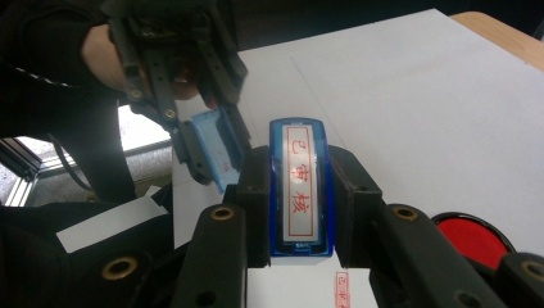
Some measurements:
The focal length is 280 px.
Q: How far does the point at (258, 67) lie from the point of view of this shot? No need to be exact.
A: ~0.45 m
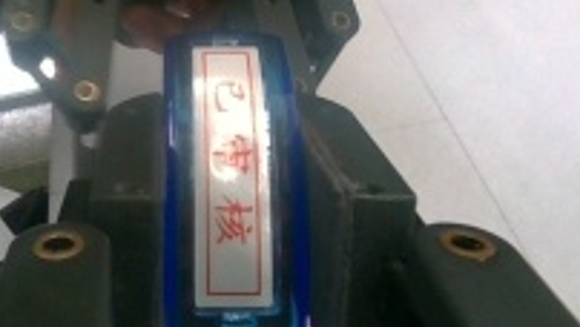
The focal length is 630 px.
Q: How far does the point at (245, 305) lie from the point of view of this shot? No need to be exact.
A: ~0.09 m
